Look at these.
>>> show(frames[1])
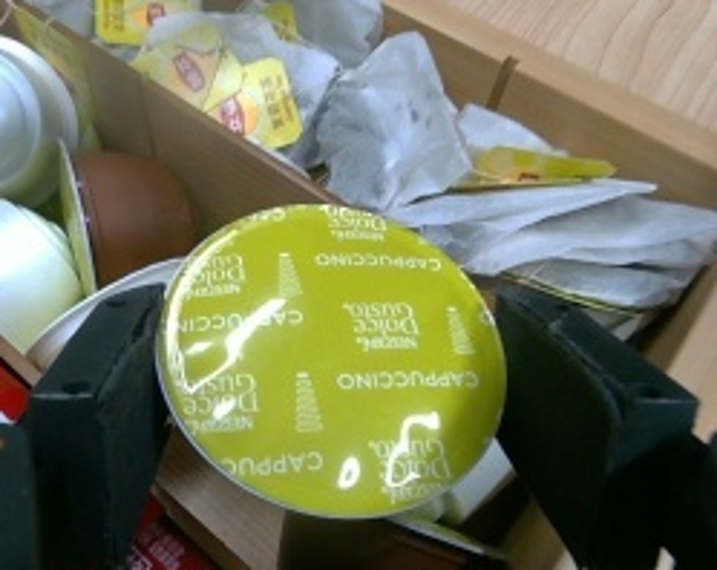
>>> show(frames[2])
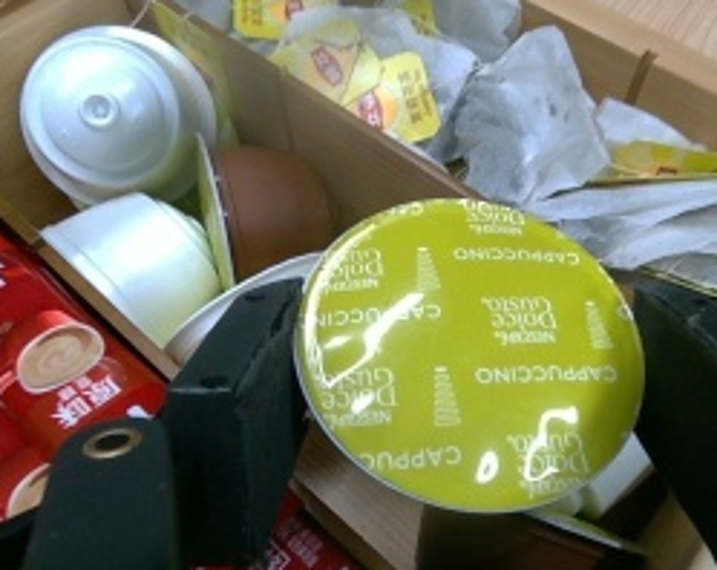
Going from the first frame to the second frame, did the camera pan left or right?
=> left
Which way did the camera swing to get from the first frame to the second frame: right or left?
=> left
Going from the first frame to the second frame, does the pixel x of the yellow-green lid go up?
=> yes
